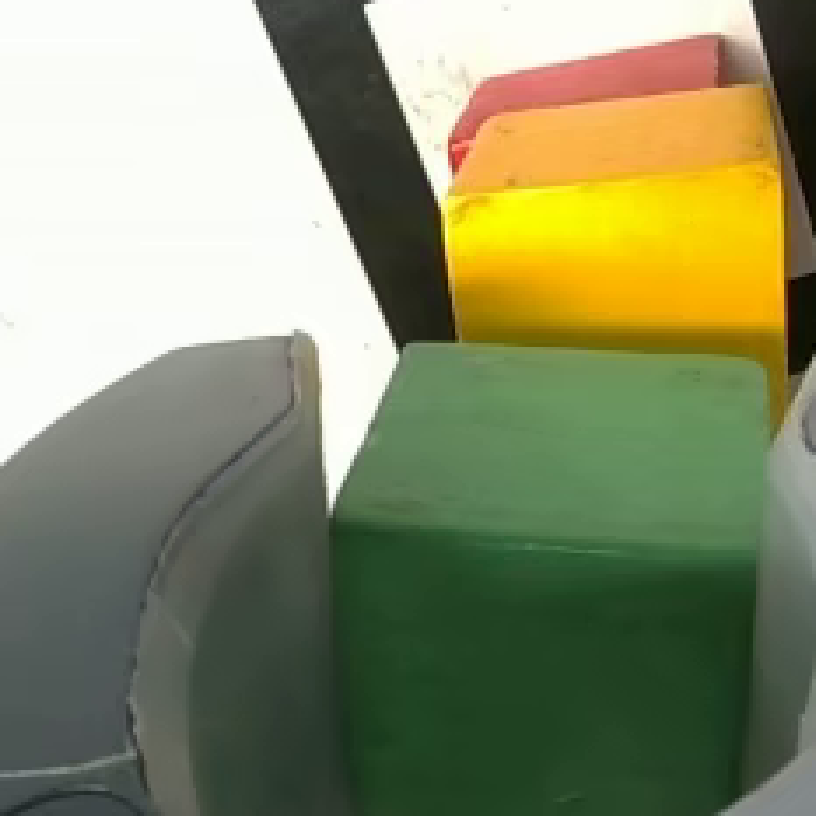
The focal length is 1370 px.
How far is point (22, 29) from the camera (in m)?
0.25
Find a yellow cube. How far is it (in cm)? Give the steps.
Location: (618, 225)
Edges: (450, 258), (782, 248)
Size in the image = √((782 - 450)² + (258 - 248)²) = 332 px
True size ≈ 3.9 cm
Depth = focal length · true size / size in the image = 1370 · 3.9 / 332 = 16.1 cm
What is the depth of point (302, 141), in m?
0.25
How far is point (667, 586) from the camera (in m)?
0.11
